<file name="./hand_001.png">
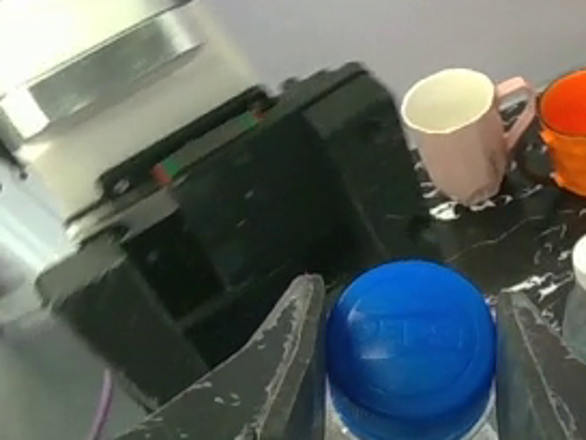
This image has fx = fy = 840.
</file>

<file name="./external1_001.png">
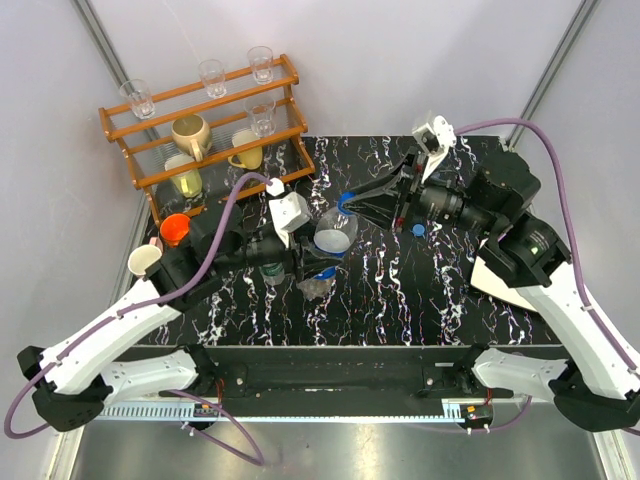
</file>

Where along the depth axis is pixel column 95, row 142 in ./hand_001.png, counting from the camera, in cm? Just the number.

21.2

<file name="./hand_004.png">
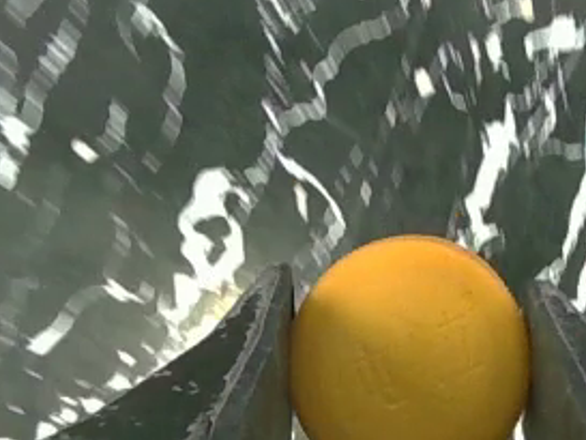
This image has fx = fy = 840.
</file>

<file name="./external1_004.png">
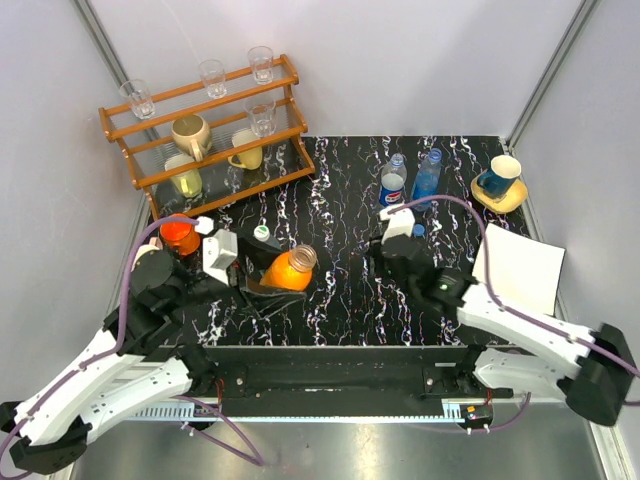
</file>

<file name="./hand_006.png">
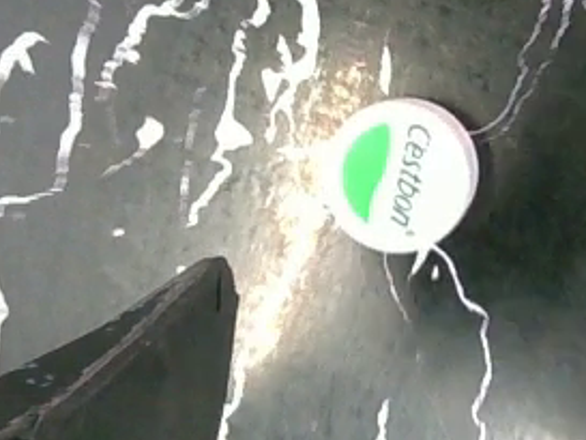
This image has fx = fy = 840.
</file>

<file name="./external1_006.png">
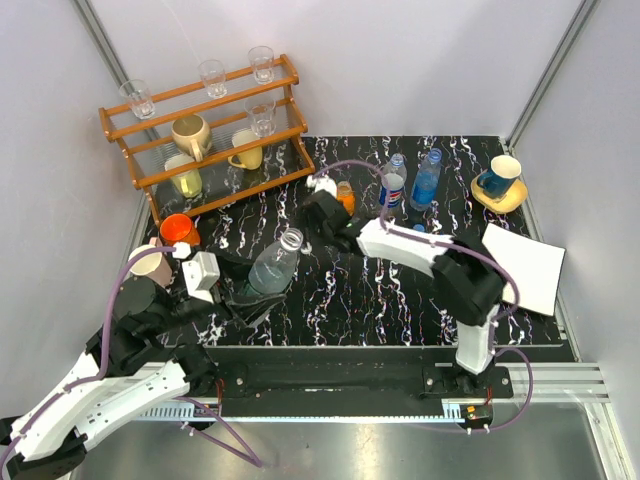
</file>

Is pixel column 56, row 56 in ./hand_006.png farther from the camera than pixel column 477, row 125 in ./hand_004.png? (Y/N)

N

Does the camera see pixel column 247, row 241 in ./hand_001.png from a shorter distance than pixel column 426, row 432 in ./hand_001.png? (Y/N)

N

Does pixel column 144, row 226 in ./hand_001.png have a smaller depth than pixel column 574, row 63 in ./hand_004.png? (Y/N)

Y

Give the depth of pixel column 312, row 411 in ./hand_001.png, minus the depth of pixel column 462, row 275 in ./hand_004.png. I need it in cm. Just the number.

-4.1

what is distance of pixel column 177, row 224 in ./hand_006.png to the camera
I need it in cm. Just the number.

20.8

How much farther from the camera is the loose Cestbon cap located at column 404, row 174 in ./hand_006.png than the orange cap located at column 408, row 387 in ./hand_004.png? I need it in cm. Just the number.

4.9

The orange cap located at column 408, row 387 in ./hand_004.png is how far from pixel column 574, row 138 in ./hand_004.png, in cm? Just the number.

20.2

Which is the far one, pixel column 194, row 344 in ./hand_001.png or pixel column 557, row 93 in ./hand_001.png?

pixel column 557, row 93 in ./hand_001.png

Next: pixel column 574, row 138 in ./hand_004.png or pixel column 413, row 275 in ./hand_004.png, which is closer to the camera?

pixel column 413, row 275 in ./hand_004.png

